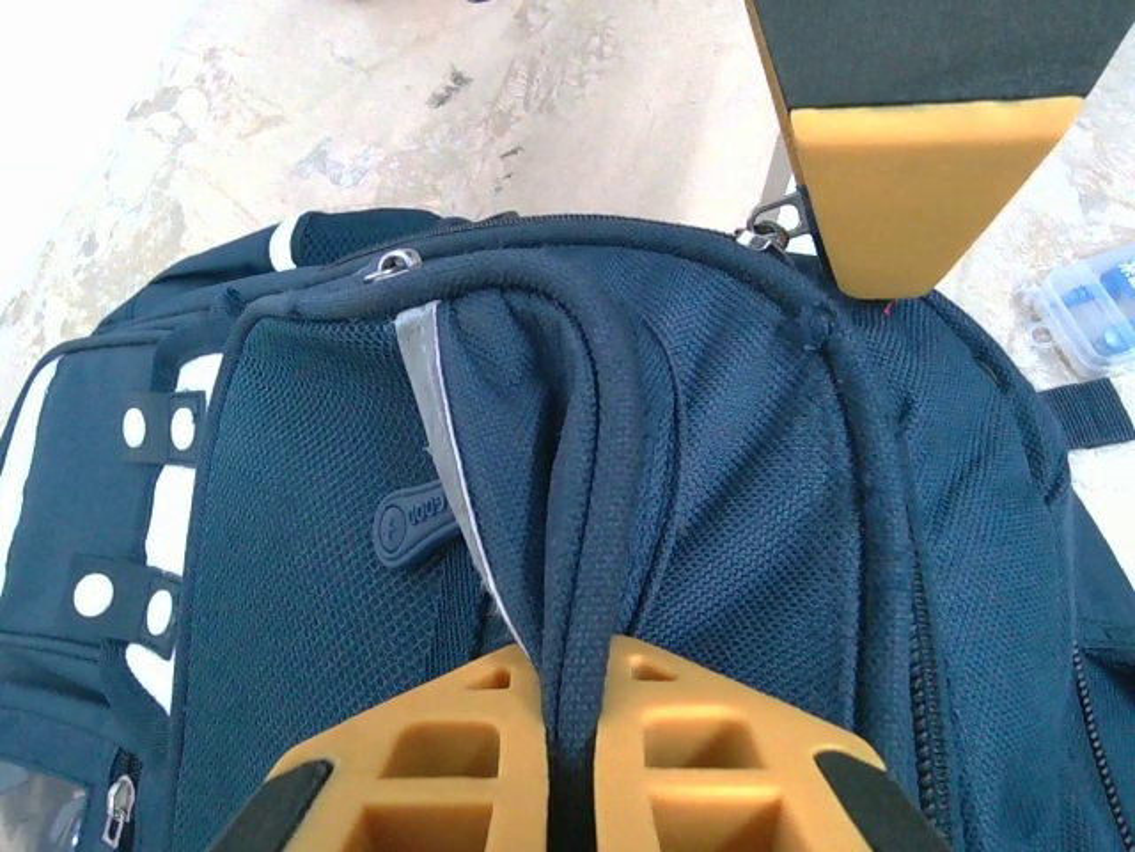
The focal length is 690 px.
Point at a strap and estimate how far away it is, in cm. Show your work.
Location: (1089, 409)
Endpoints: (1082, 384), (1095, 448)
Size in pixels = √((1095 − 1082)² + (448 − 384)²) = 65 px
True size ≈ 2.4 cm
Distance from the camera = focal length × true size / size in pixels = 690 × 2.4 / 65 = 25.5 cm
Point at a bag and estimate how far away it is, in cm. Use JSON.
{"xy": [392, 457], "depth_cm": 12.2}
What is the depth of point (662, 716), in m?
0.071
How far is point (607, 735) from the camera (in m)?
0.067
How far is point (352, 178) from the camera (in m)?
0.405
